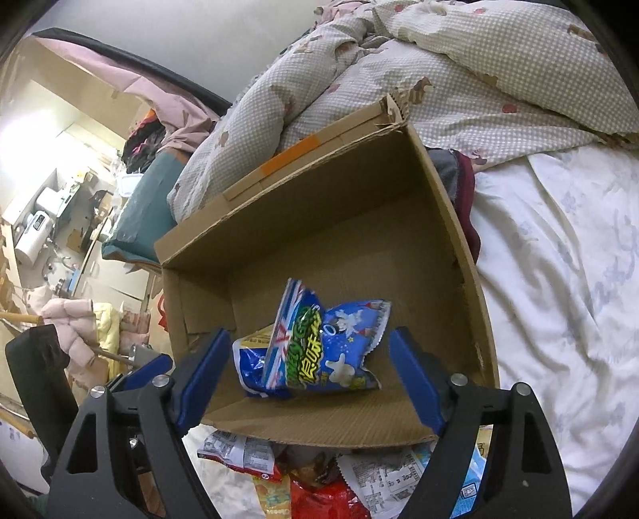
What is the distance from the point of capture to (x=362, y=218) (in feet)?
0.785

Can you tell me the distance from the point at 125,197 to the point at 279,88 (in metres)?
0.624

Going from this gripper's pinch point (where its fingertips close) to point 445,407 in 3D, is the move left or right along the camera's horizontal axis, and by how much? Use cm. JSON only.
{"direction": "right", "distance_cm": 4.3}

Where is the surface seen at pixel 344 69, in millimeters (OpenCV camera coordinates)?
(68, -389, 370)

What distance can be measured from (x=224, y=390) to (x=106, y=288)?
2527mm

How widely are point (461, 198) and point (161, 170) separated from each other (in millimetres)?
801

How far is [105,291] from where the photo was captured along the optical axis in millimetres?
1834

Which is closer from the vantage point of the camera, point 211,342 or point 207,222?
point 211,342

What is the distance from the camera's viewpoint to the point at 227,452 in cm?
18.4

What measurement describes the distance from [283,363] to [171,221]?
0.595 metres

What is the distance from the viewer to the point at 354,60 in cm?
37.0

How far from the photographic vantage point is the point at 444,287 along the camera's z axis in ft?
0.629

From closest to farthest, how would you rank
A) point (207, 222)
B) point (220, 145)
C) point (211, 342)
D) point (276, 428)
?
1. point (211, 342)
2. point (276, 428)
3. point (207, 222)
4. point (220, 145)

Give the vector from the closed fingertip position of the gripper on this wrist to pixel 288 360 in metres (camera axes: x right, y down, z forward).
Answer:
(-0.019, 0.042, 0.065)

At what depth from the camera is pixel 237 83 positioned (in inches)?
44.39

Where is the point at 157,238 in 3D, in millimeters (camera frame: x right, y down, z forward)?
(-396, -72, 549)

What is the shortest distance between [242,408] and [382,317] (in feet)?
0.613

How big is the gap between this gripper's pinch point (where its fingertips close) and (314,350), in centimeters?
7.5

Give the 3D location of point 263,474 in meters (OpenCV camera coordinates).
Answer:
(-0.043, 0.195, 0.165)

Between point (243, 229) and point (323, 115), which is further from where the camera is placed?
point (323, 115)

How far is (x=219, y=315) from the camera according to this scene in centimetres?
29.8

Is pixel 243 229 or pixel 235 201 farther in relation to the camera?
pixel 235 201

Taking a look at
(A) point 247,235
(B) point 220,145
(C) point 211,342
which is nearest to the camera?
(C) point 211,342

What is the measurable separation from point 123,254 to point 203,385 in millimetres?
567

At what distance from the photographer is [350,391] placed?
22.5 cm

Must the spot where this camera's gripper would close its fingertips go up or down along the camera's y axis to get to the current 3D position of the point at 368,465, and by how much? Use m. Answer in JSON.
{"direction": "down", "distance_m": 0.115}

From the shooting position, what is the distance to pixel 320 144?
306mm
